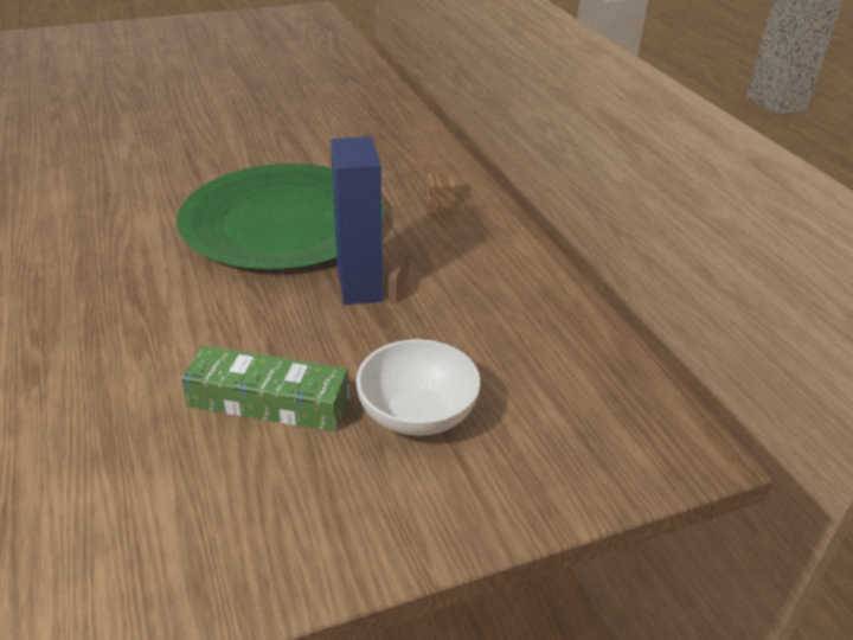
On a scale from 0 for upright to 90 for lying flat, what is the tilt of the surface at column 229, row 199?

74°

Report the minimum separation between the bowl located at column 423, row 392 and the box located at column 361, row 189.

120 mm

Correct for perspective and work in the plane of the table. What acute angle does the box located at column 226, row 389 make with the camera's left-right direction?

12°

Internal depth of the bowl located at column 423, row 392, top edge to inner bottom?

38 mm

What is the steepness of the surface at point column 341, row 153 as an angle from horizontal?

0°

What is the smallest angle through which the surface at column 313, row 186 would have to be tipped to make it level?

16°

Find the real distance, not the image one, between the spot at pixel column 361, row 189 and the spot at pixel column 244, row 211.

294 mm

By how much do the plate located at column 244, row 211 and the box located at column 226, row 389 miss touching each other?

165 mm

